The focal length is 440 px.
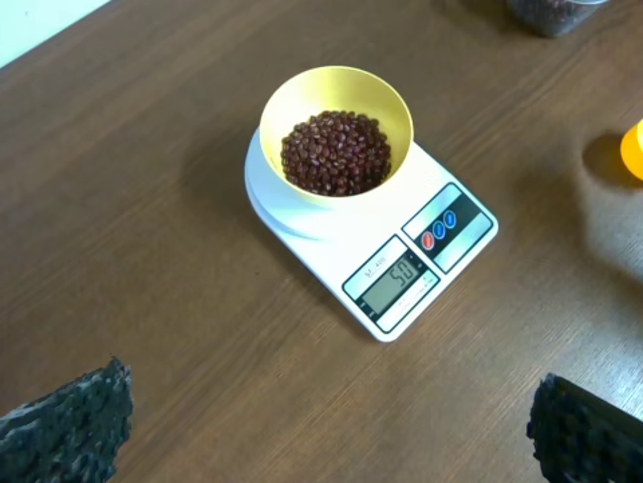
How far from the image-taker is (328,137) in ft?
1.24

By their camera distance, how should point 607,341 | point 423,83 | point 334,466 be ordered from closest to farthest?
point 334,466, point 607,341, point 423,83

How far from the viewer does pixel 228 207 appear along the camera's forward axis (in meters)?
0.41

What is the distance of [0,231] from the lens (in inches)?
16.26

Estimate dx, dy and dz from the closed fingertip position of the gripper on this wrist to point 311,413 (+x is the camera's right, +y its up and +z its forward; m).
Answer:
(-0.011, -0.105, 0.256)

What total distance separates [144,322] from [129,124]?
0.21m

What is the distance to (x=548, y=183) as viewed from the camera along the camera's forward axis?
1.357ft

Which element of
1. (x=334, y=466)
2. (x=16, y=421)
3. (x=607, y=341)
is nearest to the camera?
(x=16, y=421)

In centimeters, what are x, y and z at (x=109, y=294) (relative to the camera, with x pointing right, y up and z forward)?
(-18.7, -4.7, 39.0)

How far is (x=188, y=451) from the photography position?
0.34 metres

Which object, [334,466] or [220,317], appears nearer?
[334,466]

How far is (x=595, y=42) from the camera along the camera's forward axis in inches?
18.49

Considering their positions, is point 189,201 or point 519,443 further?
point 189,201

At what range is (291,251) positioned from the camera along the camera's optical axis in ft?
1.30

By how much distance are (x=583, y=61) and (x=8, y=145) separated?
1.998ft

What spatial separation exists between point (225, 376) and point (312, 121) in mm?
231

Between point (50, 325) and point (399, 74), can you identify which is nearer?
point (50, 325)

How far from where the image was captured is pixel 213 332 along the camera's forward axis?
0.38 metres

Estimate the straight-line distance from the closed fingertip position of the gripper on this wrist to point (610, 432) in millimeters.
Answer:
52

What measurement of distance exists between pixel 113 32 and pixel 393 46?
31.2 cm

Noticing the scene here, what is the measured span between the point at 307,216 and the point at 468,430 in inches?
8.53

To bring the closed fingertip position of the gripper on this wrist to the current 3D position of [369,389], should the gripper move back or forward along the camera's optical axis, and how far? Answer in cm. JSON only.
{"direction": "forward", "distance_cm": 26.0}

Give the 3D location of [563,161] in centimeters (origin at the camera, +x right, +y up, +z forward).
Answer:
(24.1, 7.9, 42.1)

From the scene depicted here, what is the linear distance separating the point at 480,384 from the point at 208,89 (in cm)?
38.9

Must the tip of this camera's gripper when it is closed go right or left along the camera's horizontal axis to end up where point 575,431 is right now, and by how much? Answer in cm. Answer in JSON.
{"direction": "right", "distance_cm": 4.6}

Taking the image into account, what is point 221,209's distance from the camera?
414 mm

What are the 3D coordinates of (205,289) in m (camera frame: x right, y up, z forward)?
(-0.102, -0.042, 0.388)
